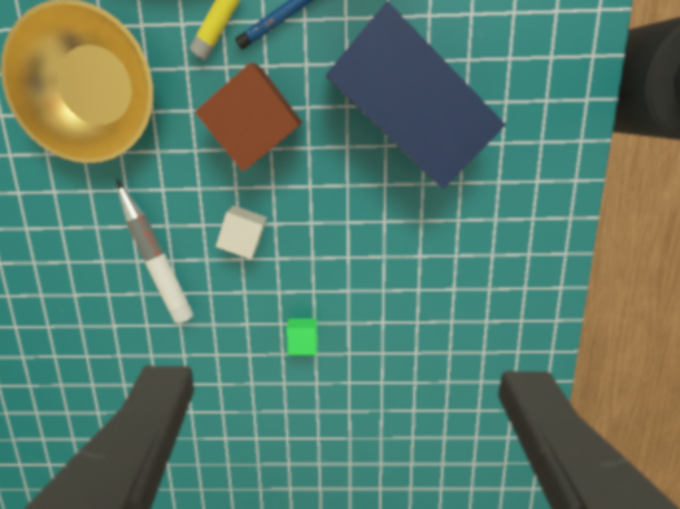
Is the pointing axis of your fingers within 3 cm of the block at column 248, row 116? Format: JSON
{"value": false}
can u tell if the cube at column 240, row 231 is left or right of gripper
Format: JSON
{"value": "left"}
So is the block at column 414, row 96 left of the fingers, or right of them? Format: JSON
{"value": "right"}
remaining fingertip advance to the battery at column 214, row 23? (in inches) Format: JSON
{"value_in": 13.3}
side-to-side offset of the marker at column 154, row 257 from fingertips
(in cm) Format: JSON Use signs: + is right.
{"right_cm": -14.7}
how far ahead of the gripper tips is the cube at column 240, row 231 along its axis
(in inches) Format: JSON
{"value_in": 12.1}
